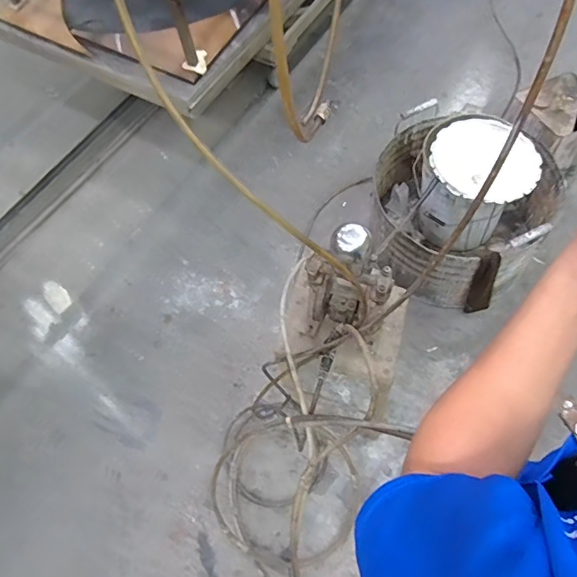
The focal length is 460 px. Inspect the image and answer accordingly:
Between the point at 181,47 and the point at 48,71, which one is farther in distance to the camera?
the point at 48,71

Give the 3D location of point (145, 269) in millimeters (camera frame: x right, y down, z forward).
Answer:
(-537, -72, 1754)

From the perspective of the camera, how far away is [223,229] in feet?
5.72

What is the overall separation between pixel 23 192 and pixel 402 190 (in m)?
1.55

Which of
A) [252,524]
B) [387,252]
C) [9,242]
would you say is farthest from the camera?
[9,242]

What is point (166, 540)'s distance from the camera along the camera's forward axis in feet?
4.35

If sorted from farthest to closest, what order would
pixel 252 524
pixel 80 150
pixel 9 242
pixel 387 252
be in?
1. pixel 80 150
2. pixel 9 242
3. pixel 387 252
4. pixel 252 524

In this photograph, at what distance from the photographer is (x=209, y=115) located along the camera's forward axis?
1.69 meters

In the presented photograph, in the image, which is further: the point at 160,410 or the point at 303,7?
the point at 303,7

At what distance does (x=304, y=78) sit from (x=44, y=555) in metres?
1.97

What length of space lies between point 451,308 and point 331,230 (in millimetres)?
528

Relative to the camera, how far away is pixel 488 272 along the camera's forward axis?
1337mm

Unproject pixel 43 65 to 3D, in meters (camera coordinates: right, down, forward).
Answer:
(-1.154, -1.048, 2.209)

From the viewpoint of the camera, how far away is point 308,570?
4.140ft

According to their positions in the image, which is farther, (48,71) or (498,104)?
(48,71)

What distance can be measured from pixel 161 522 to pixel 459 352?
3.433 feet

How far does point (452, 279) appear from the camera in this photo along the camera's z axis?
1416 mm

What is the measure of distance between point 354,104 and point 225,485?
1635mm

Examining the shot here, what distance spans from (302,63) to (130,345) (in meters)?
1.38

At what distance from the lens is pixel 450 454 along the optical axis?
366mm

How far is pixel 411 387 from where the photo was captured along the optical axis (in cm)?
146.3

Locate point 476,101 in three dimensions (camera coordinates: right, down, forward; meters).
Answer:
(0.823, -0.816, 2.012)

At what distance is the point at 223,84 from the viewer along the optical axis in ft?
5.59
